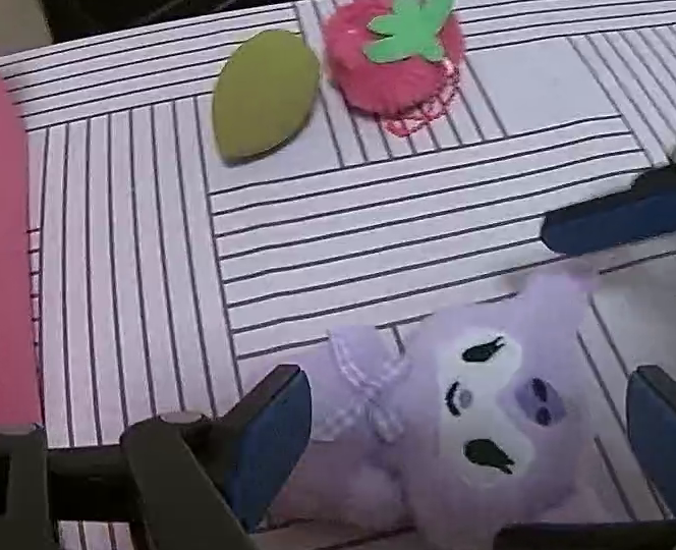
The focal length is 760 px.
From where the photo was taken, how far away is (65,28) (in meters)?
0.813

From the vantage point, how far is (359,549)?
0.692ft

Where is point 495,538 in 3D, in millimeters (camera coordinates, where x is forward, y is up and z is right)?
(184, -68, 38)

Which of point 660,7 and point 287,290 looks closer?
point 287,290

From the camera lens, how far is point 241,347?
0.829ft

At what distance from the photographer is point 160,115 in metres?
0.319

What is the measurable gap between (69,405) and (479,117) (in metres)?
0.197

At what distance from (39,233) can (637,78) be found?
10.58 inches

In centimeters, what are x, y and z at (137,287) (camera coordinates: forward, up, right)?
(26.8, -0.5, -7.2)

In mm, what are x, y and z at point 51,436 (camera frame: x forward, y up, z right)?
(236, -54, -96)

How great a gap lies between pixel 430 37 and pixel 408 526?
7.44 inches

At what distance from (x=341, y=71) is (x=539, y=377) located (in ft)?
0.511

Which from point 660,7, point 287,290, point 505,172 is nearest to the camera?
point 287,290

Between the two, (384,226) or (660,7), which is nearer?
(384,226)

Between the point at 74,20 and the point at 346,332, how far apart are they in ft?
2.400

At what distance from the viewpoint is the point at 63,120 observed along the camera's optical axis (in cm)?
31.9

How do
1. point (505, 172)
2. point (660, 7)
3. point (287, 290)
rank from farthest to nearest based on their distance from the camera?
point (660, 7) → point (505, 172) → point (287, 290)

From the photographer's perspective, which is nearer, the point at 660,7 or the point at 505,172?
the point at 505,172

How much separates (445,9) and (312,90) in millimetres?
66

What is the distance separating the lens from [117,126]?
315 millimetres

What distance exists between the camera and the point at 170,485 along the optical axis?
3.41 inches

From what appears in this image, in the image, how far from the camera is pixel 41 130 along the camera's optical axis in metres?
0.317

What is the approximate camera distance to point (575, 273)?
25.3cm
